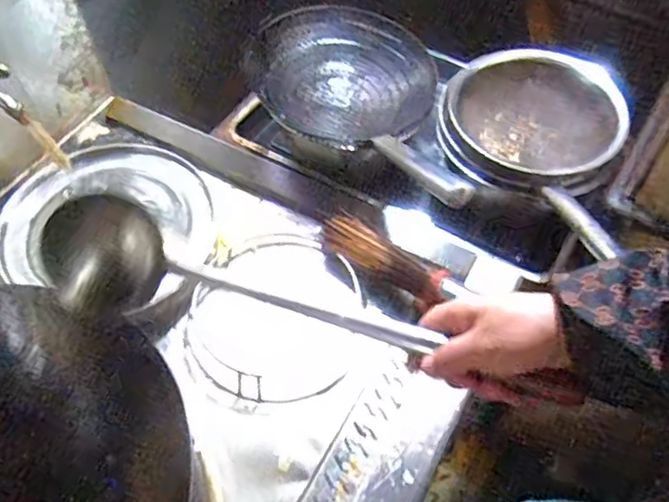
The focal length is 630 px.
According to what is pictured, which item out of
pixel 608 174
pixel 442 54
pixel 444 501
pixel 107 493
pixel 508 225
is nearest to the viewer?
pixel 107 493

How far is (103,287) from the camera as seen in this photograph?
645 mm

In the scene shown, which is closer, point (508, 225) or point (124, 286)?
point (124, 286)

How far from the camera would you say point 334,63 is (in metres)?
1.109

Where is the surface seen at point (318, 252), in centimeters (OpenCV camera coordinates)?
(-2.5, 0.2, 97.4)

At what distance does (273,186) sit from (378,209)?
17.4 centimetres

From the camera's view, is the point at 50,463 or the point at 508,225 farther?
the point at 508,225

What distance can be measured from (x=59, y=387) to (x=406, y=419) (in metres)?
0.432

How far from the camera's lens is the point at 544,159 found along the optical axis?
1028 mm

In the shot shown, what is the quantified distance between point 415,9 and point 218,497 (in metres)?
1.173

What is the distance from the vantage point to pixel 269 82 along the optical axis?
107.0 centimetres

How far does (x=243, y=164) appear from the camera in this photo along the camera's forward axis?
1057 millimetres

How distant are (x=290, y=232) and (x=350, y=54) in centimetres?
34.7

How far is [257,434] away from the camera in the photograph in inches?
31.94

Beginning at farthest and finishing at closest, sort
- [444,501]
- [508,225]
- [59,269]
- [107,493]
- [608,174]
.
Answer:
1. [444,501]
2. [508,225]
3. [608,174]
4. [107,493]
5. [59,269]

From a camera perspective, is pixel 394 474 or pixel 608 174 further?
pixel 608 174

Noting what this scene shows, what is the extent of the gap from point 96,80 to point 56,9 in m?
0.138

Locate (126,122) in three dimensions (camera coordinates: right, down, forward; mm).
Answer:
(-372, -229, 1128)

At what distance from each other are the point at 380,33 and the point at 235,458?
2.459ft

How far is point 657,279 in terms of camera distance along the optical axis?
0.431 m

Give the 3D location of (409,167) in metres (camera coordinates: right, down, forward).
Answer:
(0.099, -0.110, 0.833)

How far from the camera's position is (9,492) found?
69.8 centimetres

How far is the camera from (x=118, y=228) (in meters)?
0.630
